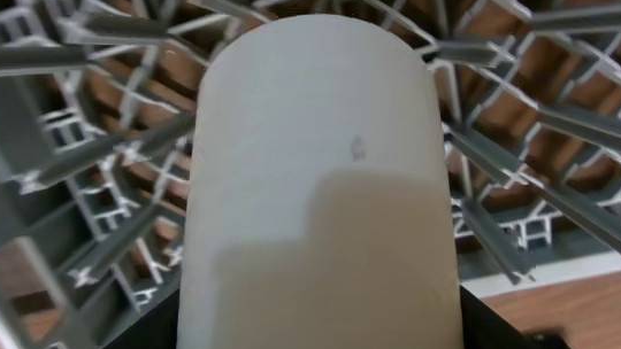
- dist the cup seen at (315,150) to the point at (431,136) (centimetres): 3.3
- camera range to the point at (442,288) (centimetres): 7.7
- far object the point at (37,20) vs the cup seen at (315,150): point at (37,20)
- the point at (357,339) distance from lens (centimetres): 6.4
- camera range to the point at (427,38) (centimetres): 21.5
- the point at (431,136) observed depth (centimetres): 9.1
